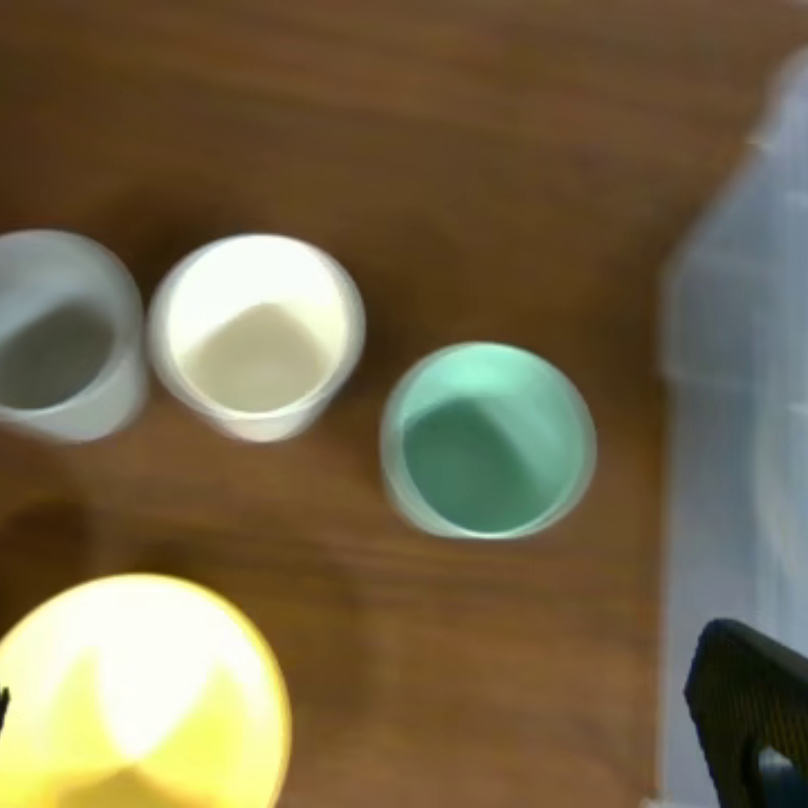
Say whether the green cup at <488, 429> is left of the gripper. no
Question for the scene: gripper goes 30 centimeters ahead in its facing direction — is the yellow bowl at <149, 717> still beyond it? no
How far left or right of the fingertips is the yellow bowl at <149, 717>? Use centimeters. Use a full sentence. The arm's lateral step to align the jaws with the yellow bowl at <149, 717> is 8.8 centimeters to the left.
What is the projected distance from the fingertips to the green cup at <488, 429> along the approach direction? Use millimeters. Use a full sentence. The fingertips would draw even with the green cup at <488, 429> after a forward move of 239 millimeters.
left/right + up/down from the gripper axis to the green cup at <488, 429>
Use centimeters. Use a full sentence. The gripper should go 6.5 centimeters to the right and 9.2 centimeters down.
